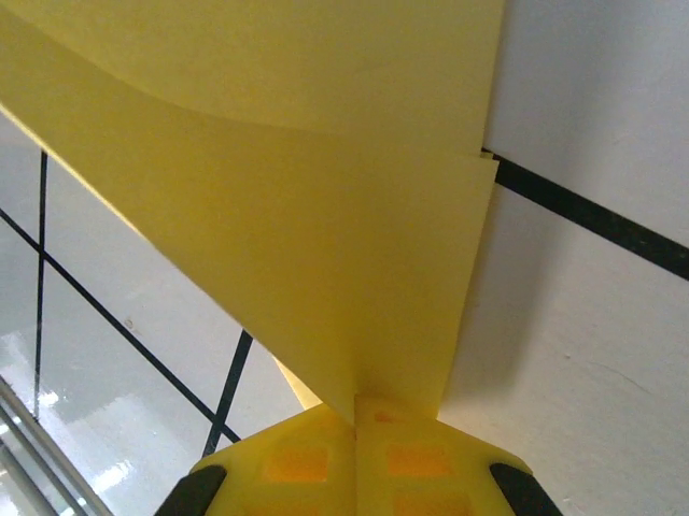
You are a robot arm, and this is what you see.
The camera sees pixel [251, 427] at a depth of 11.8 centimeters.
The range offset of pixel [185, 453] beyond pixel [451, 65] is 7.3 centimeters.
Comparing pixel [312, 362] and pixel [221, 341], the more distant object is pixel [221, 341].
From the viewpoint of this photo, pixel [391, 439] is 7.1 centimeters away.
